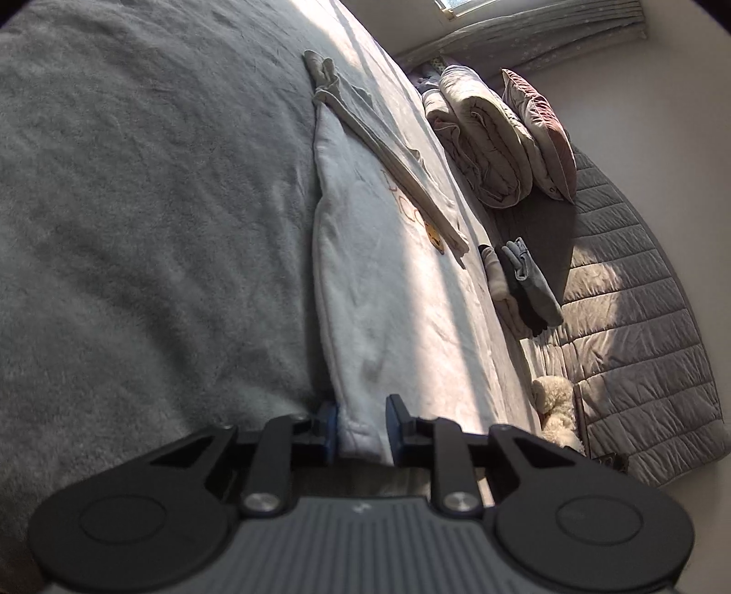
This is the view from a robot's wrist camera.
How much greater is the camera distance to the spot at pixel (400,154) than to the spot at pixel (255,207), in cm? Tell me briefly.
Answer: About 27.3 cm further away.
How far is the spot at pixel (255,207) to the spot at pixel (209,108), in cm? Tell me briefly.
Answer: About 6.9 cm, straight-line.
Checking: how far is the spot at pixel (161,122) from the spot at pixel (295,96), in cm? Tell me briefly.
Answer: approx 17.0 cm
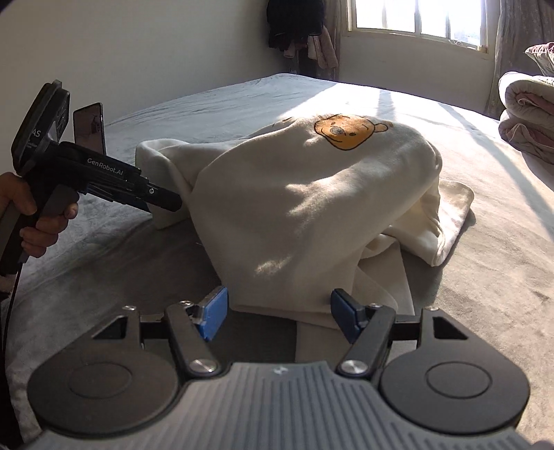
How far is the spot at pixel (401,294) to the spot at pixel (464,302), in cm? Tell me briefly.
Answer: About 6.8 cm, straight-line.
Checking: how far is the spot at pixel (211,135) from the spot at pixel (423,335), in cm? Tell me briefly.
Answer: approx 59.4 cm
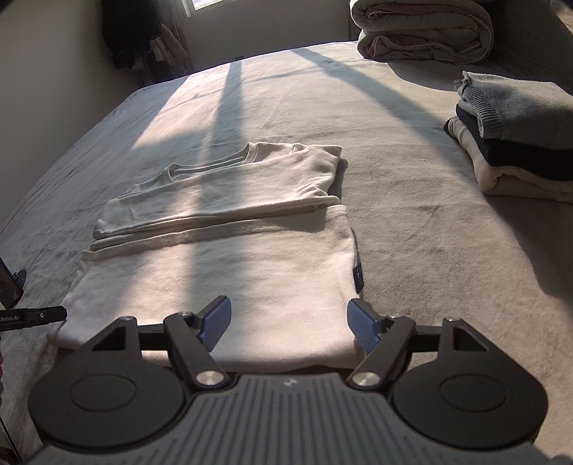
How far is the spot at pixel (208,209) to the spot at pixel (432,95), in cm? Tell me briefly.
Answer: About 49.2 cm, straight-line.
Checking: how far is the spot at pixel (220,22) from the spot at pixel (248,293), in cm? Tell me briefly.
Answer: approx 265.4 cm
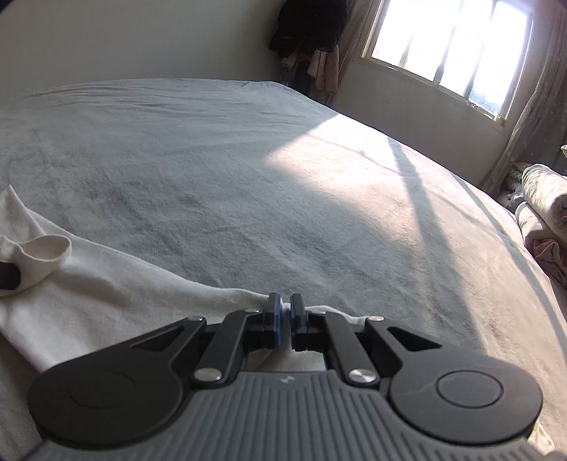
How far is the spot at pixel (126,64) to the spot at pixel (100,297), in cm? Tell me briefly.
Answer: About 165.0 cm, straight-line.
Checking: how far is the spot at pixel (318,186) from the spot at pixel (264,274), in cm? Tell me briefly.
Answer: approx 20.5 cm
